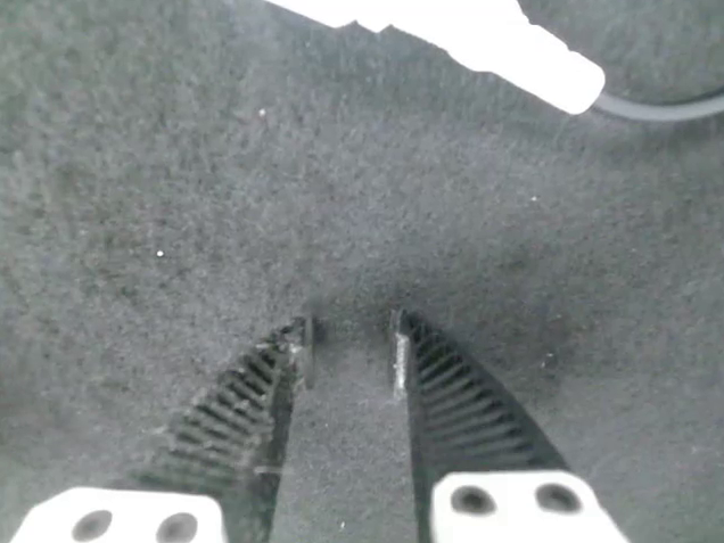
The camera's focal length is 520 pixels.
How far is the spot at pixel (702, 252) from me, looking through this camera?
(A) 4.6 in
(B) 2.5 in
(A) 4.6 in
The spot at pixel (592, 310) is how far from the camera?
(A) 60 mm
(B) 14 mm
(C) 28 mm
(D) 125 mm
(D) 125 mm
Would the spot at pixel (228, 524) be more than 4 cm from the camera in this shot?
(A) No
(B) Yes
(B) Yes
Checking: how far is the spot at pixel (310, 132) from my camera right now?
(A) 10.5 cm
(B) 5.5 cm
(A) 10.5 cm
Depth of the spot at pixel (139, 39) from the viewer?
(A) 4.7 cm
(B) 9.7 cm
(B) 9.7 cm
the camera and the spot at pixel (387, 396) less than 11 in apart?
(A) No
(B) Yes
(B) Yes
